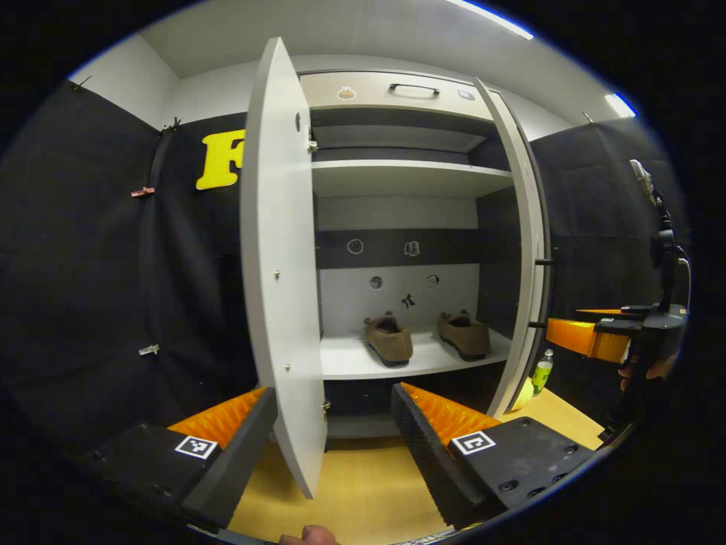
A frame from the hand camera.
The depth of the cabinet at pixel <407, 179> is 0.52 m.
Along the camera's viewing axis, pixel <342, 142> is 0.61 m out.
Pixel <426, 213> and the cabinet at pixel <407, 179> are 0.20 m apart.
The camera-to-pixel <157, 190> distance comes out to 0.71 m.
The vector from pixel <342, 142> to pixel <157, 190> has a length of 0.84 m.
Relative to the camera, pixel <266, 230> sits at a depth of 0.17 m.
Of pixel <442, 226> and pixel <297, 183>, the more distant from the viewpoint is pixel <442, 226>.
